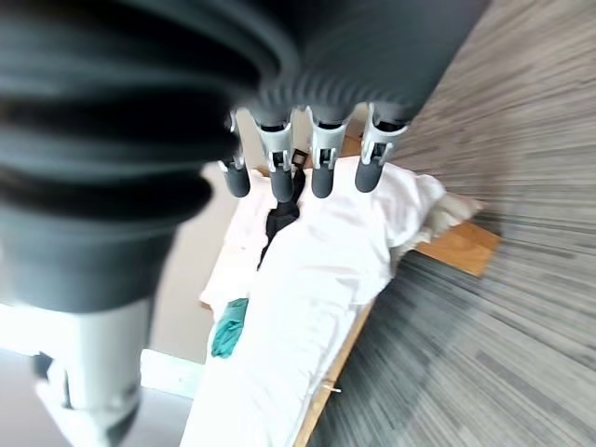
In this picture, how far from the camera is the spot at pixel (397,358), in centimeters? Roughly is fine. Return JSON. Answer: {"estimate_cm": 103}
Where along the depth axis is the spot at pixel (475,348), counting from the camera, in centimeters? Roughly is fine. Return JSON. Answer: {"estimate_cm": 78}
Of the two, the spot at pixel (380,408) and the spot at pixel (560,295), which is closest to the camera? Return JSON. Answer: {"estimate": "spot at pixel (560,295)"}
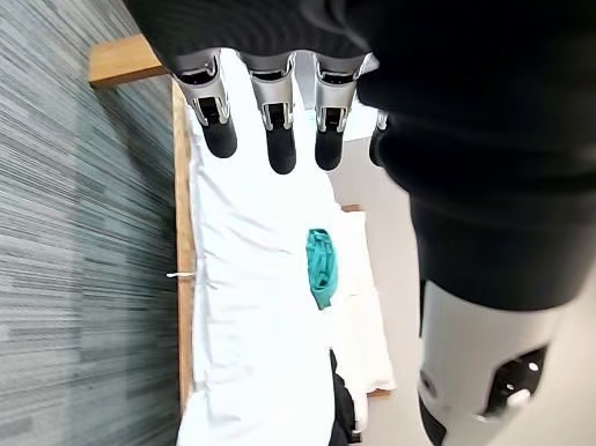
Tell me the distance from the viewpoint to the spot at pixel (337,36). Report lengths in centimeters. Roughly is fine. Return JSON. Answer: {"estimate_cm": 8}
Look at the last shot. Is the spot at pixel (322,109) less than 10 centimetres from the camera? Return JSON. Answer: {"estimate": false}
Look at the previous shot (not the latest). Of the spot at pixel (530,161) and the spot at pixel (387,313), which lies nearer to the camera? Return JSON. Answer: {"estimate": "spot at pixel (530,161)"}
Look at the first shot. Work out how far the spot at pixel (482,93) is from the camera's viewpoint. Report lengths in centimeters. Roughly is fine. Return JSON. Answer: {"estimate_cm": 116}
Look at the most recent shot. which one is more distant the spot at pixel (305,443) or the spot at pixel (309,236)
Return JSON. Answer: {"estimate": "spot at pixel (309,236)"}
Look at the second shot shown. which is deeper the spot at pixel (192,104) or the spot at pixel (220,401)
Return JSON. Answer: {"estimate": "spot at pixel (220,401)"}
